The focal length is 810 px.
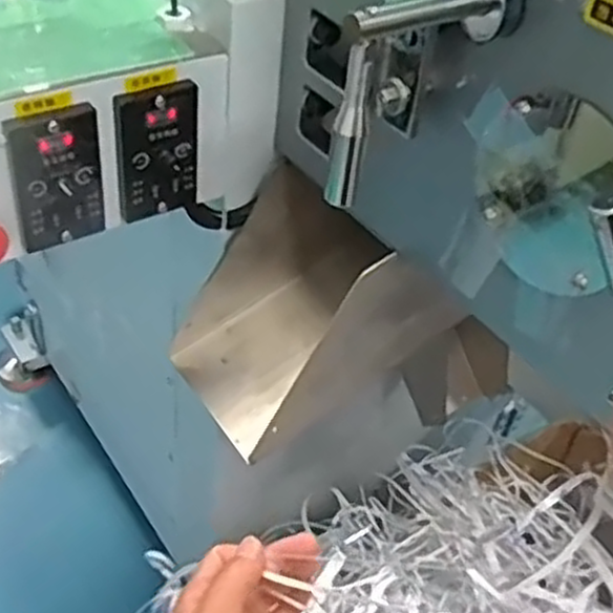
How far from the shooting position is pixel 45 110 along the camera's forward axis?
1.752 ft

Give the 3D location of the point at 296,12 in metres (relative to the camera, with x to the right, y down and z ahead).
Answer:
(-0.008, -0.212, 0.594)

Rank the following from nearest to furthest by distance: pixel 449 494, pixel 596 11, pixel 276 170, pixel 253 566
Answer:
1. pixel 596 11
2. pixel 253 566
3. pixel 276 170
4. pixel 449 494

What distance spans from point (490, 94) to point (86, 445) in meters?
1.241

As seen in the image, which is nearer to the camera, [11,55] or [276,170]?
[11,55]

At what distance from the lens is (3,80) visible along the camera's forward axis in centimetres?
54.3

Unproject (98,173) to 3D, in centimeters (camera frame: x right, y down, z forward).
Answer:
(-15.0, -9.6, 58.2)

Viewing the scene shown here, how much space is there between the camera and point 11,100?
0.521m

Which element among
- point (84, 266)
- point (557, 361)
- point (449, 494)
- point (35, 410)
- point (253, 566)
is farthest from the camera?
point (35, 410)

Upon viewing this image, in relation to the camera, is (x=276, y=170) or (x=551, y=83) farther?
(x=276, y=170)

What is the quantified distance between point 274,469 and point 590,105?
2.047 ft

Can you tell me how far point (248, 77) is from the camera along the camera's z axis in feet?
2.037

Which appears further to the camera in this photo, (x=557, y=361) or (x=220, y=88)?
(x=220, y=88)

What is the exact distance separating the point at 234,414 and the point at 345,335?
13.3 centimetres

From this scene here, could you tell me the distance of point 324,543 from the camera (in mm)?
799

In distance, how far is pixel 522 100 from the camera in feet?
1.483

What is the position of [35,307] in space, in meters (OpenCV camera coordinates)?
(-0.512, 0.001, 1.506)

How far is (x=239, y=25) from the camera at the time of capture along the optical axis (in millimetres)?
592

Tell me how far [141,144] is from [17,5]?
0.159m

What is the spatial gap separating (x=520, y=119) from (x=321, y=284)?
346 millimetres

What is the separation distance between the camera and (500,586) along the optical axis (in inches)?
29.53

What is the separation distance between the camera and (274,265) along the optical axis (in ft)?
2.393

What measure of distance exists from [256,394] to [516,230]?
286 mm
